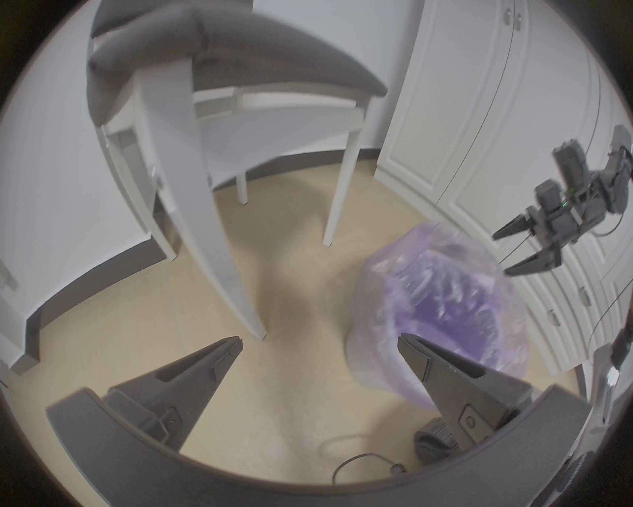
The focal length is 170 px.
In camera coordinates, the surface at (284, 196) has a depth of 69.2 centimeters.
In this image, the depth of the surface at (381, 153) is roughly 81.3 centimeters.
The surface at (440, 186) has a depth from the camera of 63.6 centimeters.
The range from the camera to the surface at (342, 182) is 37.8 centimeters.
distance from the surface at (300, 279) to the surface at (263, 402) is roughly 30.8 centimeters
